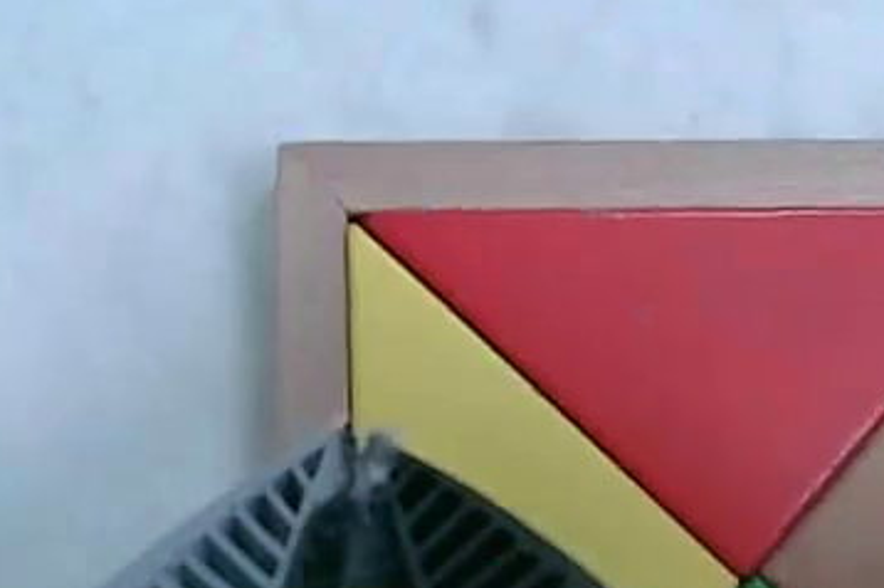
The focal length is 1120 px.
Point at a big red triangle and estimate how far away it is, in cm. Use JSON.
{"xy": [695, 347], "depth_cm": 13.9}
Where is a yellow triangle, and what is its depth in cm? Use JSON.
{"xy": [497, 445], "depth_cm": 13.6}
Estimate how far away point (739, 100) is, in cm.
15.2
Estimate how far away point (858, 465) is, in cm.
13.7
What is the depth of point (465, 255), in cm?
14.1
